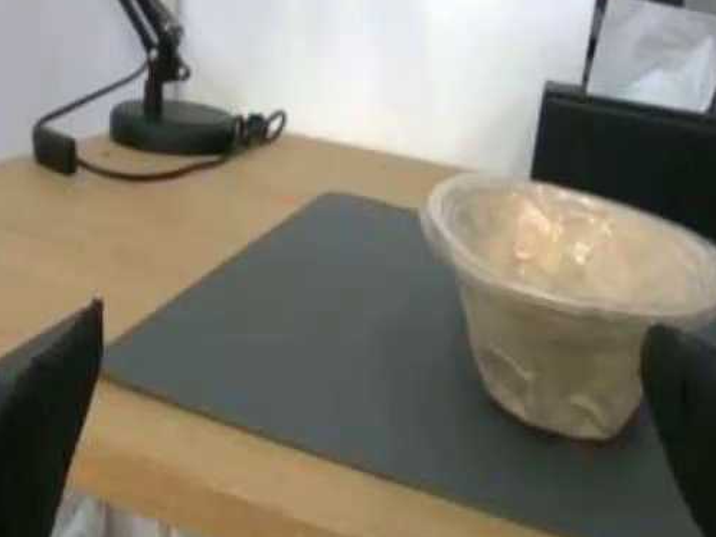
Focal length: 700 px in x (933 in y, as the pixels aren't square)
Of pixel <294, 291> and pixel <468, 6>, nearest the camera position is pixel <294, 291>.
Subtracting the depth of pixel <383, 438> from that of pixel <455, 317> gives 0.132 meters.
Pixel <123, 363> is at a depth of 0.352 meters.
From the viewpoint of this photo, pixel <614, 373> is 0.311 meters away.
